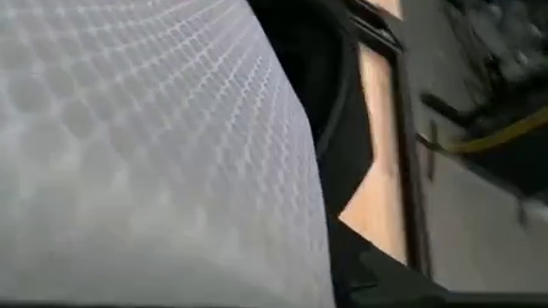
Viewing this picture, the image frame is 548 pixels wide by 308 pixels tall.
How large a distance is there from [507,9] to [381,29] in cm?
285.3

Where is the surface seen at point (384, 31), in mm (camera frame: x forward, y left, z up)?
(655, -179, 201)

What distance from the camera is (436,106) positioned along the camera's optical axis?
2499mm

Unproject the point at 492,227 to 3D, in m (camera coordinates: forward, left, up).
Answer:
(2.369, -1.228, -0.417)

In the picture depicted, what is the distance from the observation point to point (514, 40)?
109.59 inches

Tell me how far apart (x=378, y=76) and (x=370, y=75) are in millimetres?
19

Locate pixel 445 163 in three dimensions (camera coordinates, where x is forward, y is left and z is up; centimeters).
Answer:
(236.4, -97.7, -5.0)

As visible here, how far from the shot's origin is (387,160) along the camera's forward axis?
526 mm

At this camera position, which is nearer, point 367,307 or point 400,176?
point 367,307

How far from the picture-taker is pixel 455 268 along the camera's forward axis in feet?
6.655

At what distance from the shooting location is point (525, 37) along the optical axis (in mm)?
2721

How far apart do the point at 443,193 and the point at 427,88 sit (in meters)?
0.688

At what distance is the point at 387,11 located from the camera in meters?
0.692

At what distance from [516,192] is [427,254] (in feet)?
8.466

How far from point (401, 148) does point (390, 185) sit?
0.068m

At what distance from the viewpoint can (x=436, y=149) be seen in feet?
7.681

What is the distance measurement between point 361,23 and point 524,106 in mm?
2160

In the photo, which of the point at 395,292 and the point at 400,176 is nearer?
the point at 395,292

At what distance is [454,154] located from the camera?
2419 millimetres

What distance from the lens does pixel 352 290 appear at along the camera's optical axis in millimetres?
60

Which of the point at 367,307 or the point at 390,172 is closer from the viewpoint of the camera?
the point at 367,307
